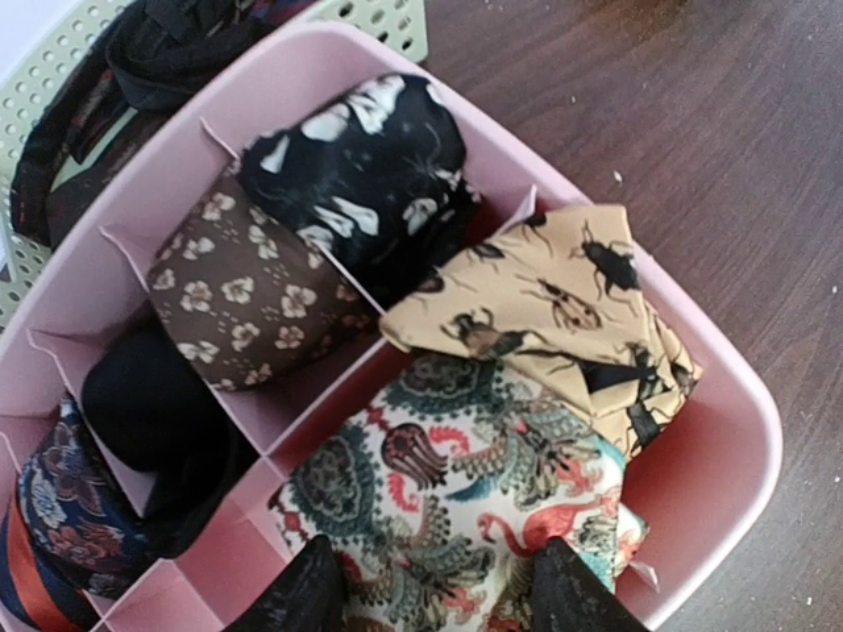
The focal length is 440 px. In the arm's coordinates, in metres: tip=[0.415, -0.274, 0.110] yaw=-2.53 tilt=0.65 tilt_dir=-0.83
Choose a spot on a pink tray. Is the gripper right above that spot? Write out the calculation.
Pink tray: at (701, 486)
Where the gripper would land: (437, 559)
Offset right in the image ~ 0.083 m
Offset up in the image ~ 0.009 m
Image right, in the arm's axes = (cos(yaw), sin(yaw)) = (cos(-2.53), sin(-2.53)) = (-0.819, -0.574)
Image up, in the arm's axes = (-sin(yaw), cos(yaw)) = (0.574, -0.819)
Move = offset right * image right + offset up * image up = 0.083 * (-0.819, -0.574) + 0.009 * (0.574, -0.819) = (-0.063, -0.055) m
New position = tip + move = (0.415, -0.274) + (-0.063, -0.055) = (0.352, -0.329) m
Distance to move = sqrt((-0.063)**2 + (-0.055)**2) = 0.084 m
Lined up (within 0.02 m)? 0.084 >= 0.02, so no
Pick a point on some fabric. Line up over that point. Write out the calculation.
Fabric: at (543, 299)
Where the gripper would land: (437, 559)
Offset right in the image ~ 0.024 m
Offset up in the image ~ 0.060 m
Image right, in the arm's axes = (cos(yaw), sin(yaw)) = (cos(-2.53), sin(-2.53)) = (-0.819, -0.574)
Image up, in the arm's axes = (-sin(yaw), cos(yaw)) = (0.574, -0.819)
Move = offset right * image right + offset up * image up = 0.024 * (-0.819, -0.574) + 0.060 * (0.574, -0.819) = (0.015, -0.063) m
New position = tip + move = (0.415, -0.274) + (0.015, -0.063) = (0.430, -0.337) m
Distance to move = sqrt(0.015**2 + (-0.063)**2) = 0.065 m
Lined up before the move (within 0.02 m)? 0.065 >= 0.02, so no
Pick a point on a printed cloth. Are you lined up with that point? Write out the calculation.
Printed cloth: at (364, 181)
Where the gripper would land: (437, 559)
Offset right in the image ~ -0.026 m
Offset up in the image ~ 0.106 m
Image right, in the arm's axes = (cos(yaw), sin(yaw)) = (cos(-2.53), sin(-2.53)) = (-0.819, -0.574)
Image up, in the arm's axes = (-sin(yaw), cos(yaw)) = (0.574, -0.819)
Move = offset right * image right + offset up * image up = -0.026 * (-0.819, -0.574) + 0.106 * (0.574, -0.819) = (0.082, -0.072) m
New position = tip + move = (0.415, -0.274) + (0.082, -0.072) = (0.497, -0.346) m
Distance to move = sqrt(0.082**2 + (-0.072)**2) = 0.109 m
Lined up (within 0.02 m)? 0.109 >= 0.02, so no
